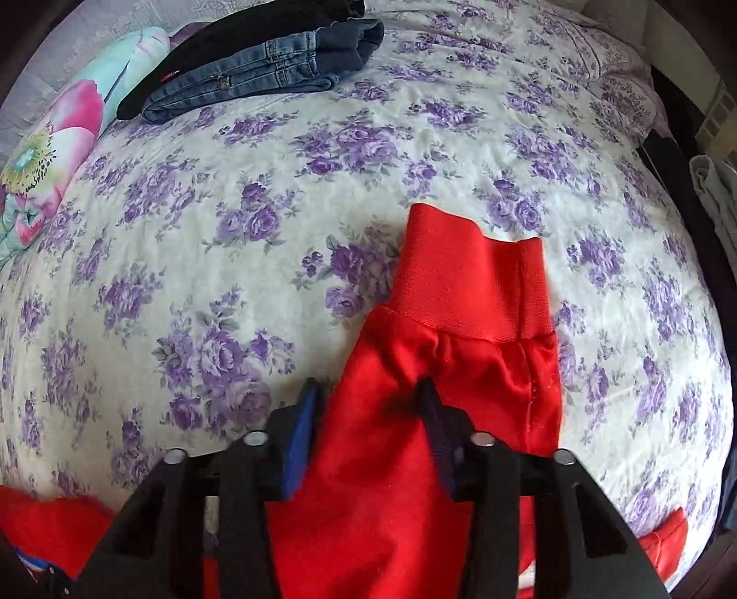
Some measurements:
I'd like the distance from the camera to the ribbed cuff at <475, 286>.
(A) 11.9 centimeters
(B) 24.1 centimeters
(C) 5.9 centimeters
(A)

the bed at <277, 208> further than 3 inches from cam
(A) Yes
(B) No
(A)

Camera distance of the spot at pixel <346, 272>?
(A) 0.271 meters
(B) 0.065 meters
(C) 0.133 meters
(C)

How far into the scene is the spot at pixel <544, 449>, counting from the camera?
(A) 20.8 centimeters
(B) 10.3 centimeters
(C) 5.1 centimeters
(B)

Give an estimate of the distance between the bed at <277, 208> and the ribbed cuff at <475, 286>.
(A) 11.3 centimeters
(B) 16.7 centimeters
(A)

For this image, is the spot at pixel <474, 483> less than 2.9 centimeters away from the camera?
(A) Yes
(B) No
(B)

